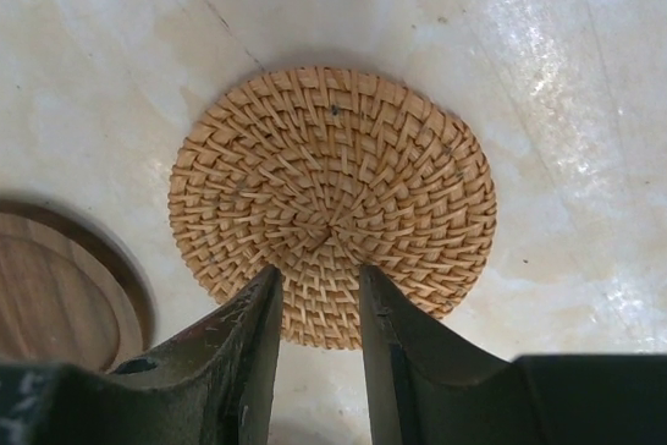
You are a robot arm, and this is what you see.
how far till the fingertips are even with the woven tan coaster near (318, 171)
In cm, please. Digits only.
1.8
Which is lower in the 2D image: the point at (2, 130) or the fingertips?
the fingertips
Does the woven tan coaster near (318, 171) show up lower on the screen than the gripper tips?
no
